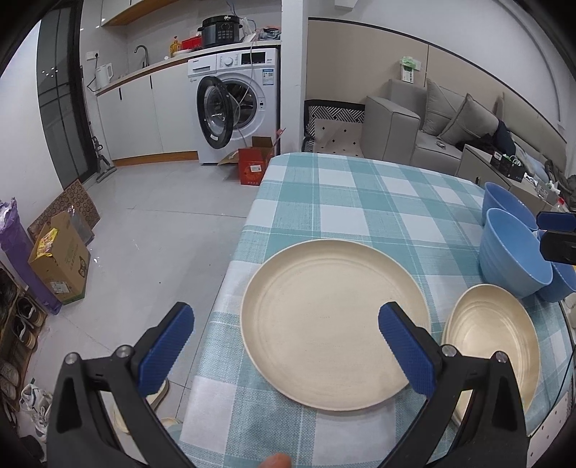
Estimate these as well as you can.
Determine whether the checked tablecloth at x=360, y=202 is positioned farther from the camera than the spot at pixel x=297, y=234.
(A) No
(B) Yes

(B) Yes

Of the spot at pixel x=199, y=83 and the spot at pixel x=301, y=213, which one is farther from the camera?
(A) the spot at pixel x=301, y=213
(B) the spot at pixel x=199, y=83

(B) the spot at pixel x=199, y=83

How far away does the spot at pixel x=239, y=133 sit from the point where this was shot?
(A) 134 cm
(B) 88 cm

(A) 134 cm

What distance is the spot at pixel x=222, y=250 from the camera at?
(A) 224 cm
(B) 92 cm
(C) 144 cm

(B) 92 cm

